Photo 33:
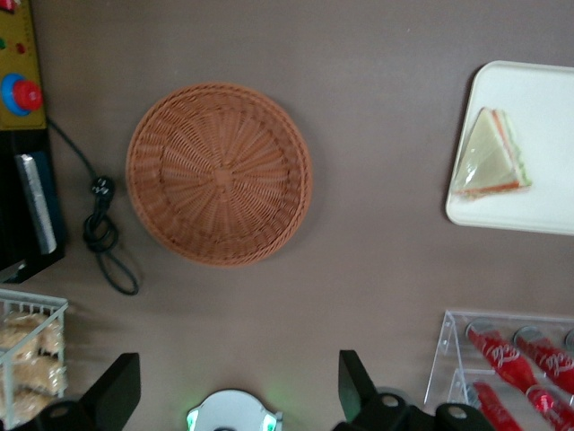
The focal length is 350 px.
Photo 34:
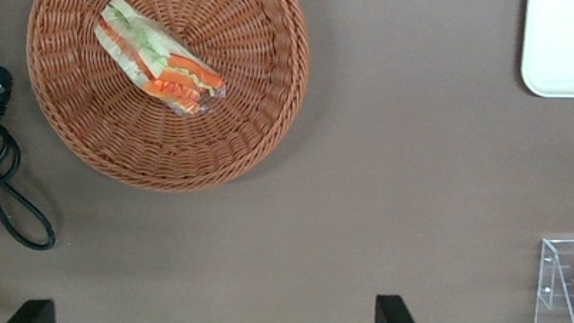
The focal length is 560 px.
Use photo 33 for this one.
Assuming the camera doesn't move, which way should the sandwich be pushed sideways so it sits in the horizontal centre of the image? left
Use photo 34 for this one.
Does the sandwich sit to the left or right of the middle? left
